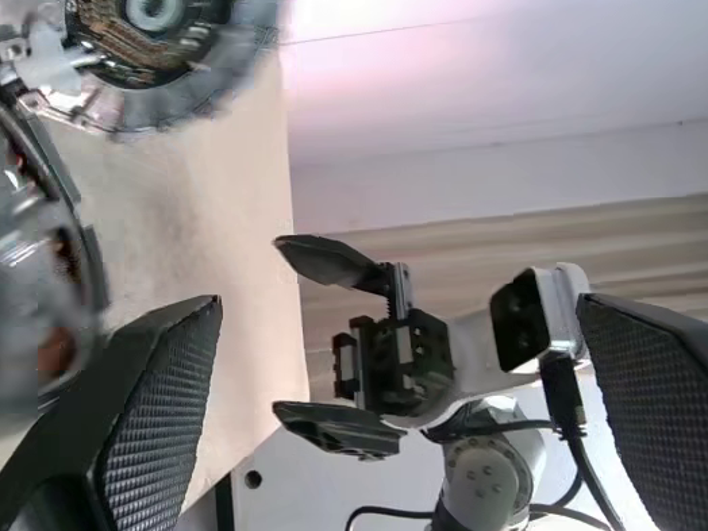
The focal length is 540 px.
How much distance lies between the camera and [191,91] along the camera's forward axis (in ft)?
0.436

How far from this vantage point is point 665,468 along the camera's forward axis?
0.076 m

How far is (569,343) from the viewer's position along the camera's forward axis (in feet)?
0.740

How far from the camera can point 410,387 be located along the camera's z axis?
269 mm

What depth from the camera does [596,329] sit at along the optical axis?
10.1 centimetres

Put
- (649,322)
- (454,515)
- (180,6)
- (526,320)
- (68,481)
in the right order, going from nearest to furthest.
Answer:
(68,481) < (649,322) < (180,6) < (526,320) < (454,515)

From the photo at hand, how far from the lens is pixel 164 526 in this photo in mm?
73

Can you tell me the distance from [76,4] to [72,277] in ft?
0.302

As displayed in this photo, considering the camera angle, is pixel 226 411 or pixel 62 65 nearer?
pixel 62 65

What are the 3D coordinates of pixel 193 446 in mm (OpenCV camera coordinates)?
(-27, 31, 90)

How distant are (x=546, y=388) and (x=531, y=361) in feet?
0.048

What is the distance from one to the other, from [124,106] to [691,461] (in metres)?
0.144

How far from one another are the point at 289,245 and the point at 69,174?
0.103 meters

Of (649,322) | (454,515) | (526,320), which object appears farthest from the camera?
(454,515)

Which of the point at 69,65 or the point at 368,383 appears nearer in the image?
the point at 69,65

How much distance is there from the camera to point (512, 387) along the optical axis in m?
0.257

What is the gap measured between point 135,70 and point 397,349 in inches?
7.38

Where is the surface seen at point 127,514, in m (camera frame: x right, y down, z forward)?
(-0.027, 0.030, 0.062)

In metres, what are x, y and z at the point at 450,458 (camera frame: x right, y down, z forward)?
(0.061, 0.121, 0.334)

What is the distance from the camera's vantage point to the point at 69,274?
0.583 feet

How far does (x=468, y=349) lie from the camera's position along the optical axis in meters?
0.276

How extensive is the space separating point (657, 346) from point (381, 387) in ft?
0.692
